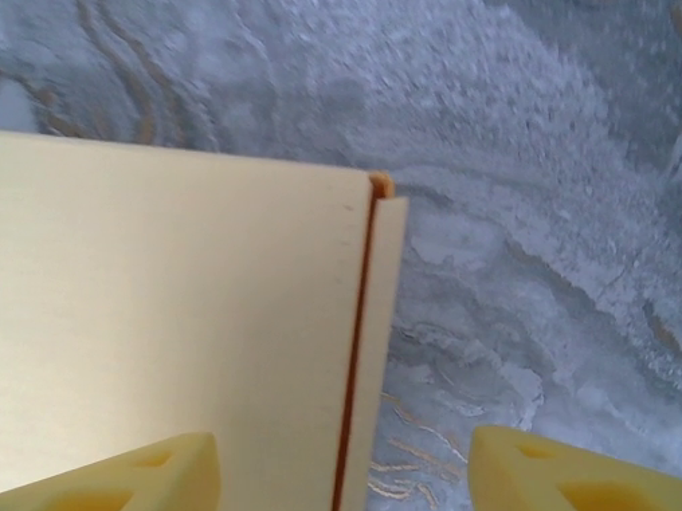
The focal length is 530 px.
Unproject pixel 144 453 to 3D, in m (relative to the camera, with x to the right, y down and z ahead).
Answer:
(-0.031, 0.031, 0.082)

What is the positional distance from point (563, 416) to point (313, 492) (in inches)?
3.08

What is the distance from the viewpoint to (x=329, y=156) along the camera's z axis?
0.15 meters

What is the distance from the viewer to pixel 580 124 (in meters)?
0.14

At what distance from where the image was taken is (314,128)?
147mm

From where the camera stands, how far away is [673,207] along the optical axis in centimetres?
14.2

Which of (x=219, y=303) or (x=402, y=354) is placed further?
(x=402, y=354)

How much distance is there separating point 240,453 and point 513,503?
5.4 cm

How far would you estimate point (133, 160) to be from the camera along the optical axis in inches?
4.22

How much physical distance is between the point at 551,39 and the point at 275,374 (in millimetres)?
116

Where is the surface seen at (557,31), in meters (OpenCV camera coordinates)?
(0.060, -0.062, 0.144)

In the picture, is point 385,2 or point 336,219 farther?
point 385,2

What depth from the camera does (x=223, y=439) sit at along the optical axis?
4.09 inches

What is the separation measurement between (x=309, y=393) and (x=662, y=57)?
0.429ft

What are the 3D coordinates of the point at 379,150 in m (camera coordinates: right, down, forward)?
(0.011, -0.029, 0.146)

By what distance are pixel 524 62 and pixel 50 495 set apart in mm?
145

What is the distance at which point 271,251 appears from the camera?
0.10m

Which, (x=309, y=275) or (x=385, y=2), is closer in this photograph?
(x=309, y=275)

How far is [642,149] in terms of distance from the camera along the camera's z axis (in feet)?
0.47

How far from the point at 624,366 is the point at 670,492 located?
0.08m

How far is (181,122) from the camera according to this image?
148 millimetres
